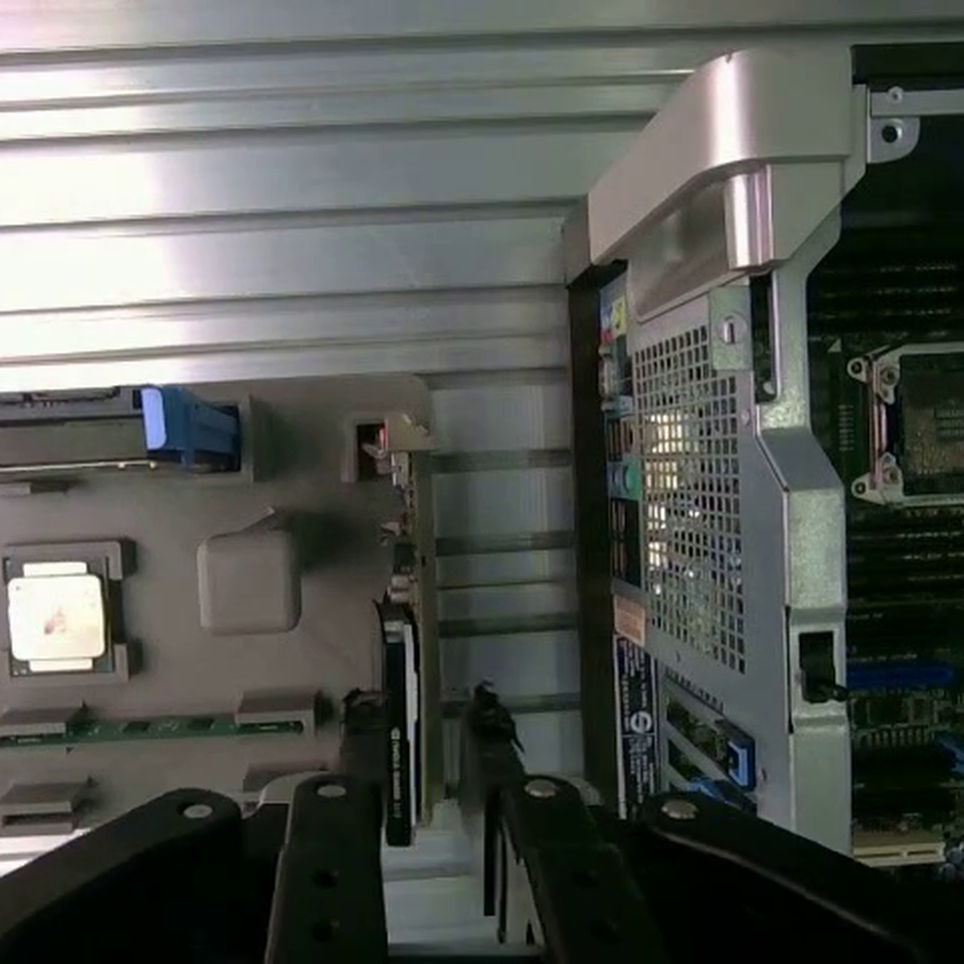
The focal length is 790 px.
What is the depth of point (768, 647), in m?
0.226
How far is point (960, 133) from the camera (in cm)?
23.3
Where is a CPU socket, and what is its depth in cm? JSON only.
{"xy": [946, 402], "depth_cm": 36.4}
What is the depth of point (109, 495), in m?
0.366
